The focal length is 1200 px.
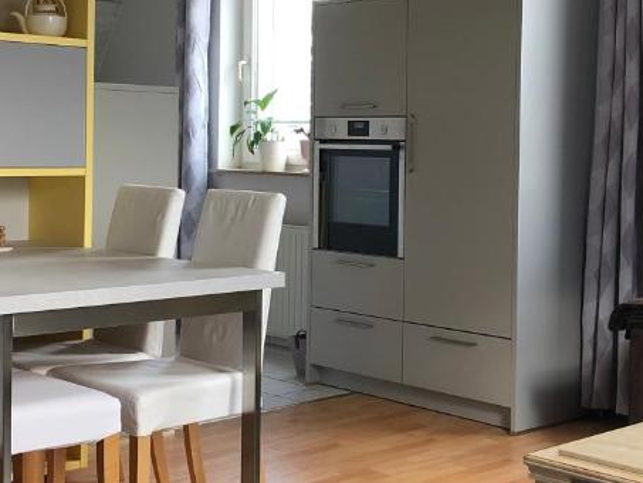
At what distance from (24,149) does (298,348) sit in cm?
232

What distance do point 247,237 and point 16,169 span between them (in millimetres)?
859

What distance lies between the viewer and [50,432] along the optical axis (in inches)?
110

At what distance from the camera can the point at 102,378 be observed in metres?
3.13

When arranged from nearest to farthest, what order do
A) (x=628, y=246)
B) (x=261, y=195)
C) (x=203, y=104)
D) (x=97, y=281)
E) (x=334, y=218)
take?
(x=97, y=281), (x=261, y=195), (x=628, y=246), (x=334, y=218), (x=203, y=104)

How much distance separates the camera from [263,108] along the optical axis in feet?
21.8

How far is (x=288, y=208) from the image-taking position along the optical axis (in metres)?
6.25

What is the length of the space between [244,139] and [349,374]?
196 cm

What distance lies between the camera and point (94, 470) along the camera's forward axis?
162 inches

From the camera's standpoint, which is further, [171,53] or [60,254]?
[171,53]

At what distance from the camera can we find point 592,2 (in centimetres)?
472

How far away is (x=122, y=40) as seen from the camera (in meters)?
7.42

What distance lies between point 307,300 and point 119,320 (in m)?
2.96

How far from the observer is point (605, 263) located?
180 inches

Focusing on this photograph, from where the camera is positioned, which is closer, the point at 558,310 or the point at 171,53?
the point at 558,310

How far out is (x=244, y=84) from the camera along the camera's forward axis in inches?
272

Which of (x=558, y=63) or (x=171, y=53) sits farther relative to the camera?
(x=171, y=53)

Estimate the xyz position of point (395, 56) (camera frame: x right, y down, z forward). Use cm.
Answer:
(30, -76, 493)

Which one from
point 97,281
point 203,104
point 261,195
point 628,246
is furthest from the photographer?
point 203,104

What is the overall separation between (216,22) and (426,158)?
2385 mm

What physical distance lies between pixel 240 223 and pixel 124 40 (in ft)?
13.8

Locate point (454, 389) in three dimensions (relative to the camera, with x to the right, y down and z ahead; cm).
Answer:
(53, 58, 476)

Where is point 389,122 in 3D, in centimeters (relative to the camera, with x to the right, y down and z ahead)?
(28, -49, 497)
